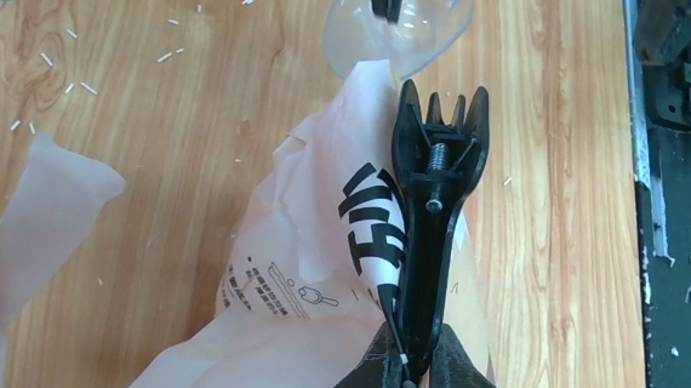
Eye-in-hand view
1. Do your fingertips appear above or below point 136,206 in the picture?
Below.
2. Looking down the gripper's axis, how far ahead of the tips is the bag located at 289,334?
About 7 millimetres.
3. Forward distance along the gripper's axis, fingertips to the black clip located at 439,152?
About 29 millimetres.
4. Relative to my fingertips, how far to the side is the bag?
40 millimetres to the left.
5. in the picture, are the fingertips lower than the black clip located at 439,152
Yes.
